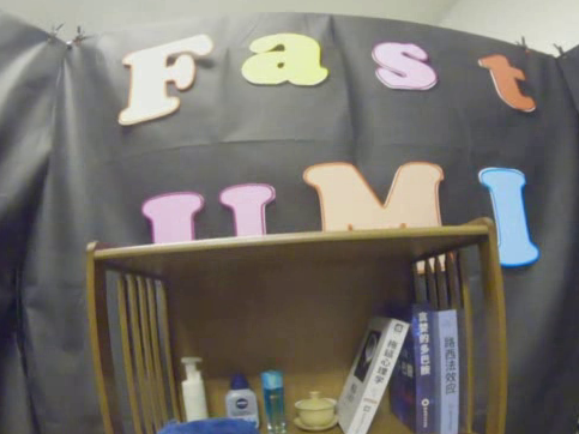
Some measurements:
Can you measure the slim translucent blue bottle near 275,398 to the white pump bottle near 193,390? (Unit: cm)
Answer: 16.4 cm
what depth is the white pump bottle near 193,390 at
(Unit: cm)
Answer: 67.9 cm
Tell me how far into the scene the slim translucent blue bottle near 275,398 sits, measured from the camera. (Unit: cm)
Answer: 66.8 cm
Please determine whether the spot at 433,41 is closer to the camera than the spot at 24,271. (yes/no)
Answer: no
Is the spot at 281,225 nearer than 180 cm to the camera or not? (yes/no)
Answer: yes
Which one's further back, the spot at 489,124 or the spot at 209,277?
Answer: the spot at 489,124
